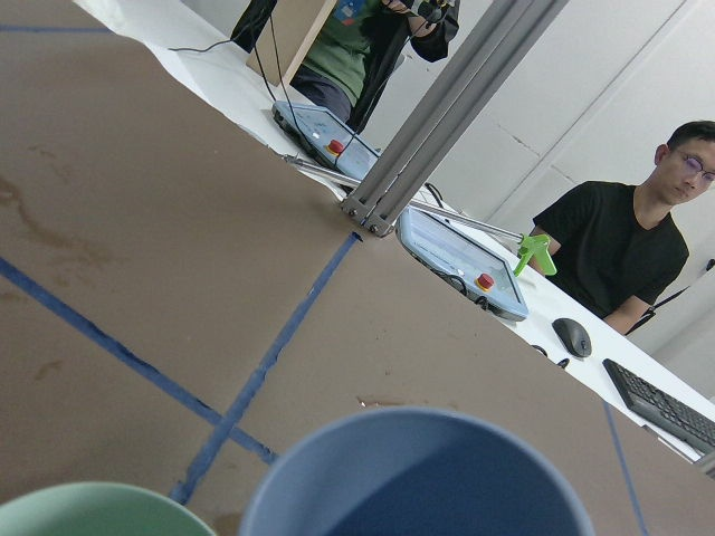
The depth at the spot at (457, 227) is one hundred sixteen centimetres.
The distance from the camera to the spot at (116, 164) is forty-four centimetres.
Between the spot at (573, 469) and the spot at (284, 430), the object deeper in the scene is the spot at (573, 469).
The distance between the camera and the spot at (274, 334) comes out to forty centimetres.
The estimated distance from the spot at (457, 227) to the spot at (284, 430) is eighty-nine centimetres.
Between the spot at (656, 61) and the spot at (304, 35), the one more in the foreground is the spot at (304, 35).
